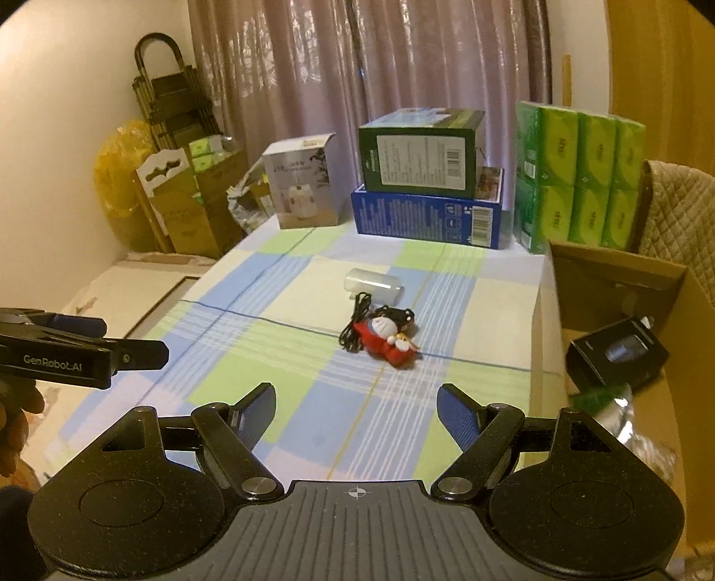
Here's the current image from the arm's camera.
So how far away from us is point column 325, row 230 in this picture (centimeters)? 67.9
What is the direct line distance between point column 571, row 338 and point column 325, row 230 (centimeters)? 50.1
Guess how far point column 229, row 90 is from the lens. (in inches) 55.8
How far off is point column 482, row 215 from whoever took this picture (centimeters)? 52.5
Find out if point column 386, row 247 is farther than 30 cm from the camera yes
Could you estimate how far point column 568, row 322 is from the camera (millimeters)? 382
